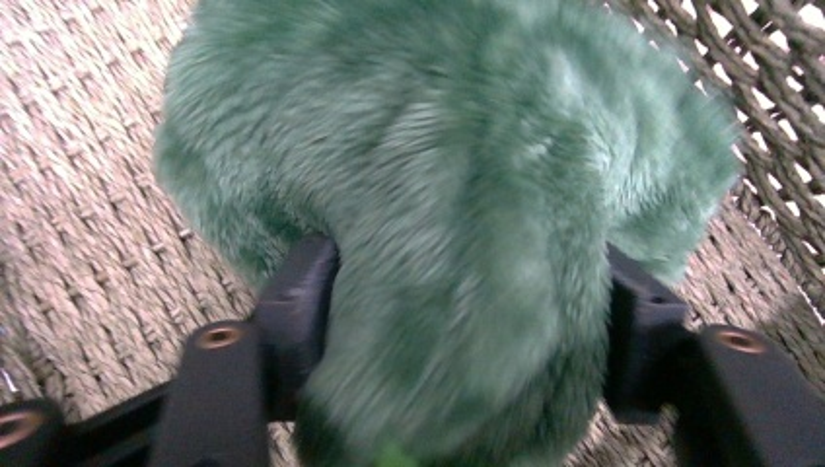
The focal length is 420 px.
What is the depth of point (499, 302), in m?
0.077
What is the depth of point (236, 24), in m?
0.098
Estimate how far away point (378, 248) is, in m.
0.085
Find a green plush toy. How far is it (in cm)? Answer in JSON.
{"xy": [458, 195], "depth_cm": 8.4}
